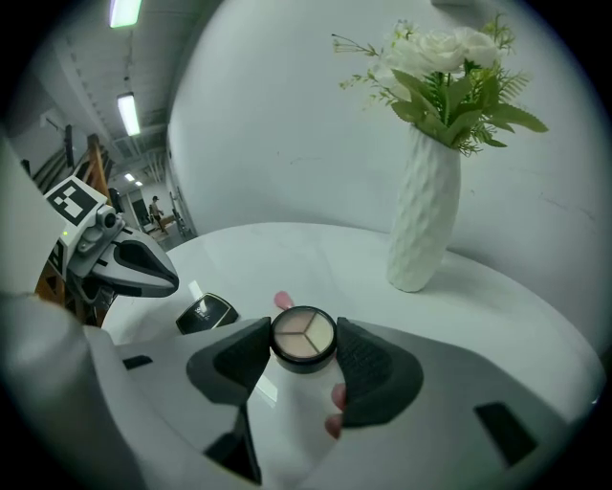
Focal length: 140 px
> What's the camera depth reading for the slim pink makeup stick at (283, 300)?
174 millimeters
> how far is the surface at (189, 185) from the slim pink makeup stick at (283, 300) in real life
2133 millimeters
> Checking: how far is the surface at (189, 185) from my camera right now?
1473 millimeters
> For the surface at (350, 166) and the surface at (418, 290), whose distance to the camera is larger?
The surface at (350, 166)
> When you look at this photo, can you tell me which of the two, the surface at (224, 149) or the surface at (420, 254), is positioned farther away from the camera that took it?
The surface at (224, 149)
